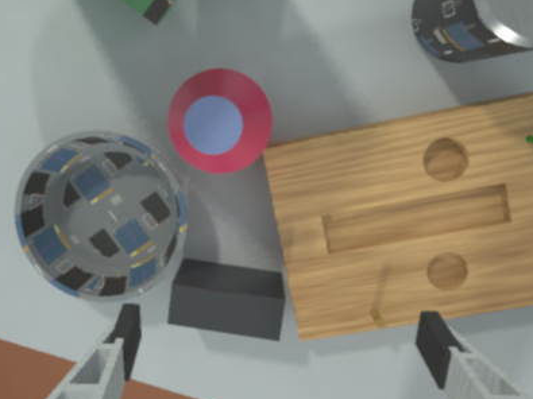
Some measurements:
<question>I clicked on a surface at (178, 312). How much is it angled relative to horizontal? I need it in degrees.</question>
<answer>0</answer>
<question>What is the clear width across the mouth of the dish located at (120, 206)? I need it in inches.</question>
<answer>5</answer>
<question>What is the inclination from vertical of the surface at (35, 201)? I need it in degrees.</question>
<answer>19</answer>
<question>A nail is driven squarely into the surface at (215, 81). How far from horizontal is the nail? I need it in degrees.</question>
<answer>34</answer>
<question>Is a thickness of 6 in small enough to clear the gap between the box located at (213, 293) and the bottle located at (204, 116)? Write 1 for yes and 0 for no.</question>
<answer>0</answer>
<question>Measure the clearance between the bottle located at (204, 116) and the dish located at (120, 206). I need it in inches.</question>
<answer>1</answer>
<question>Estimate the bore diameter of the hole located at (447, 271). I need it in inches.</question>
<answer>1</answer>
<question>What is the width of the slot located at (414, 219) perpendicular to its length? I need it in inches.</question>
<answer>1</answer>
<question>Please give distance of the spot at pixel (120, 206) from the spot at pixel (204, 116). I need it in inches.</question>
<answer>7</answer>
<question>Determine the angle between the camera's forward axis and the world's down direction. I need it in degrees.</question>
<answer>12</answer>
